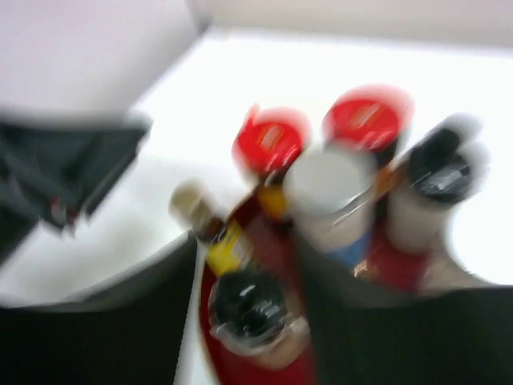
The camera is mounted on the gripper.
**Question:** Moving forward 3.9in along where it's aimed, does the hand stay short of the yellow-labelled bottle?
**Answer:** No

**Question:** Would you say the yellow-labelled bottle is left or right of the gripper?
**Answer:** left

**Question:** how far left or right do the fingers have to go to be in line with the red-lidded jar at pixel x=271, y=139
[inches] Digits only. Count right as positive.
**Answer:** 0.7

